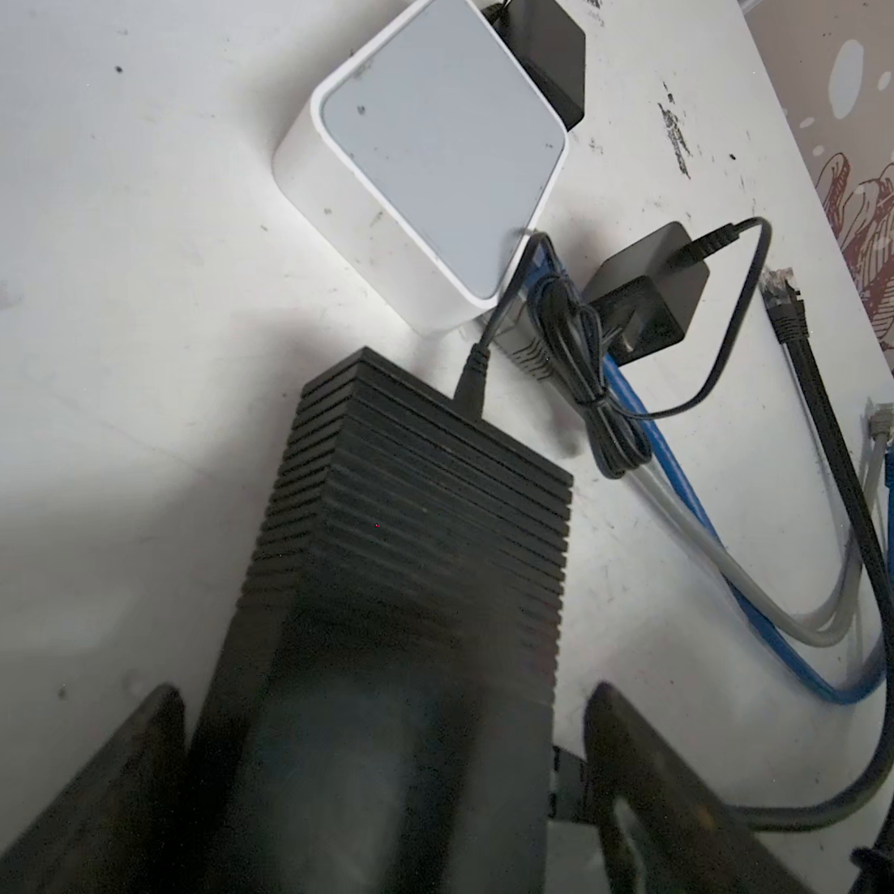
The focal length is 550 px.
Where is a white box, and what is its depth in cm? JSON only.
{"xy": [425, 143], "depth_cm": 14.9}
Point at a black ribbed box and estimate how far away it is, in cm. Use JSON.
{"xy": [404, 622], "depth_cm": 9.6}
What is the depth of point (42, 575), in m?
0.092
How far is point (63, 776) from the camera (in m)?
0.087
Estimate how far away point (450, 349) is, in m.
0.164
